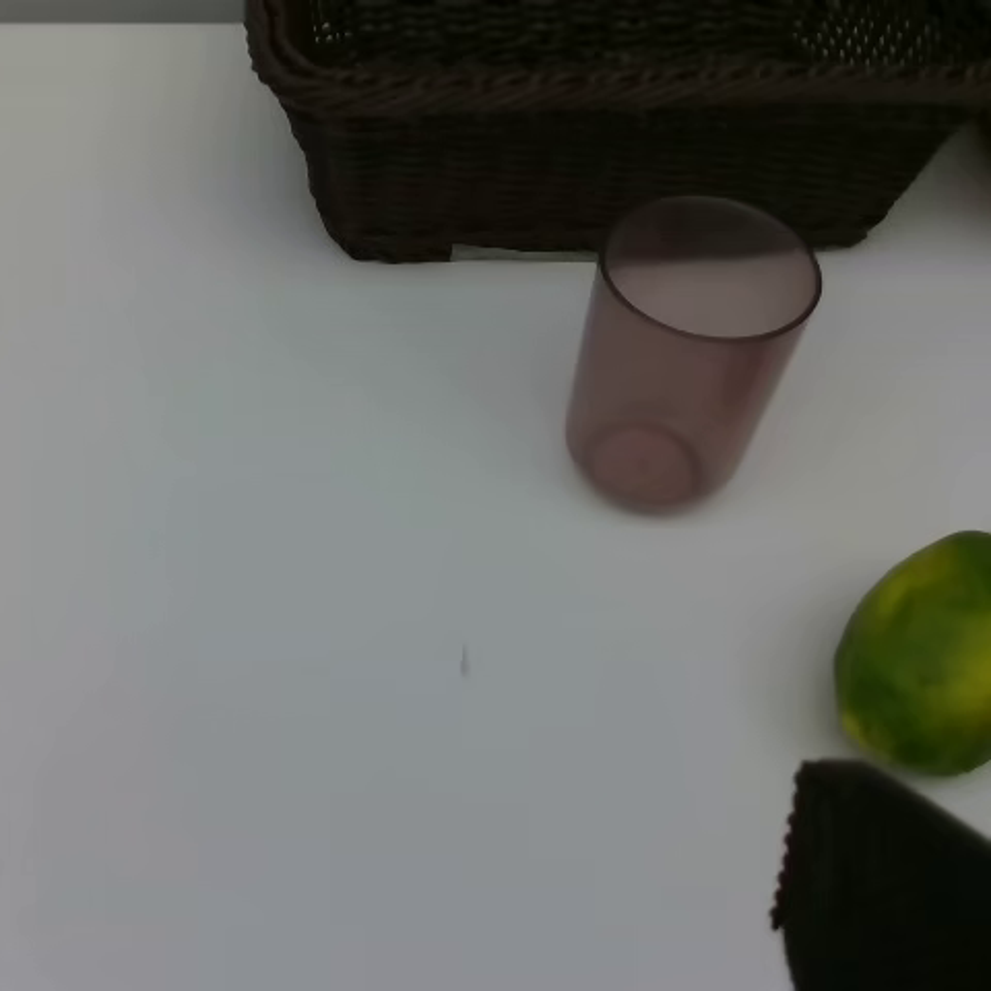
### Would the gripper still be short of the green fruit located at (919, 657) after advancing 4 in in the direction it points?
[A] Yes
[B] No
A

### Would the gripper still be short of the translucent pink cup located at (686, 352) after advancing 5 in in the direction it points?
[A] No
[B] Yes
B

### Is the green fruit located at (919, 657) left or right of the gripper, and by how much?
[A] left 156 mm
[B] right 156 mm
B

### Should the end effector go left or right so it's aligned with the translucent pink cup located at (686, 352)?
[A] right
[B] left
A

